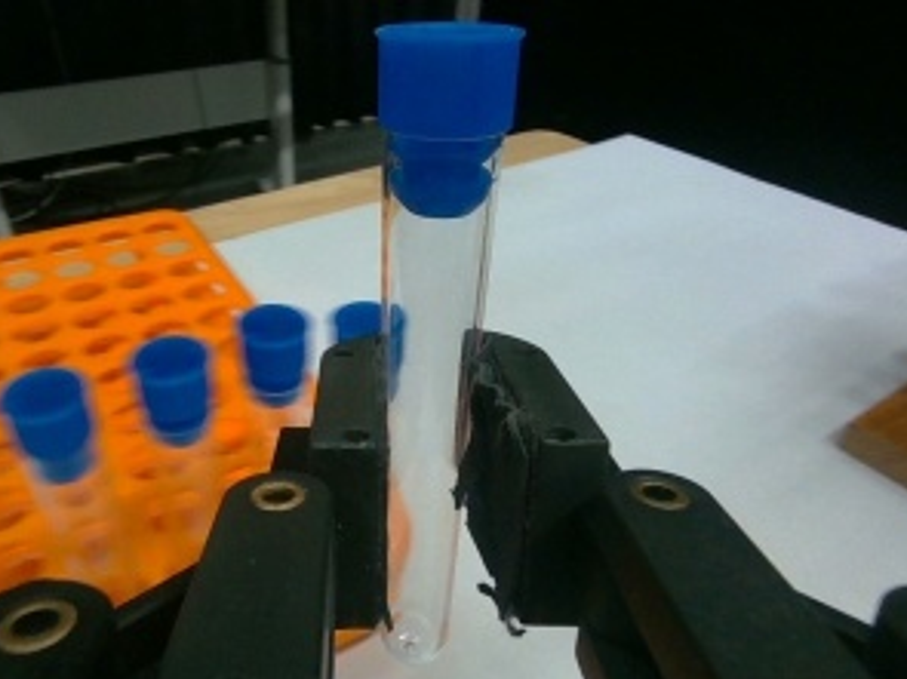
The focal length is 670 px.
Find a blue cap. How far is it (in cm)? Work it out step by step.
Position in the image: (41, 400)
Edge pixels: (46, 370), (46, 480)
Apparent span = 480 − 370 = 110 px
Actual span ≈ 2.2 cm
Distance = focal length × actual span ÷ apparent span = 670 × 2.2 ÷ 110 = 13.4 cm
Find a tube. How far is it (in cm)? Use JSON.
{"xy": [450, 62], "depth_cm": 6.1}
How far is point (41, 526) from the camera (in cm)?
18.4
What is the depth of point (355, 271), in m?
0.397
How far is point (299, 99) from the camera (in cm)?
228.2
